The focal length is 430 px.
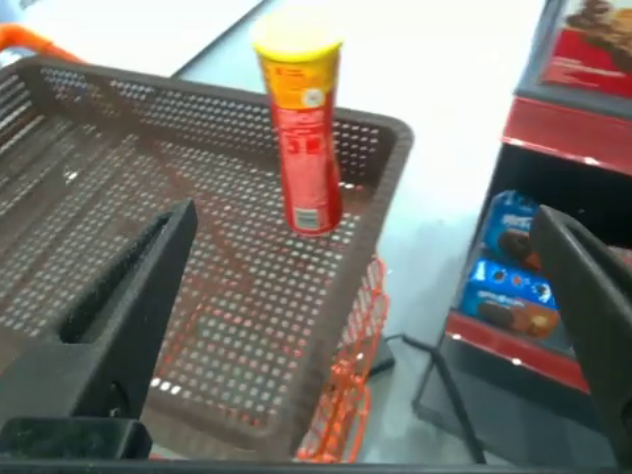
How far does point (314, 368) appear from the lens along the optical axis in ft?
1.011

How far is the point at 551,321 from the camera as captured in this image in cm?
62.5

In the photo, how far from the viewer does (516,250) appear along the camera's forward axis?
0.664 m

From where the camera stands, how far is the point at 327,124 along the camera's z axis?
1.125ft

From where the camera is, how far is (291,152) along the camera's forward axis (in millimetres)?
357

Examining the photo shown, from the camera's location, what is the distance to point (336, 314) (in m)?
0.328

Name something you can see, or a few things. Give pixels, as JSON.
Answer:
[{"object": "yellow lid", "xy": [299, 36]}, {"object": "brown cart basket", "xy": [53, 225]}]
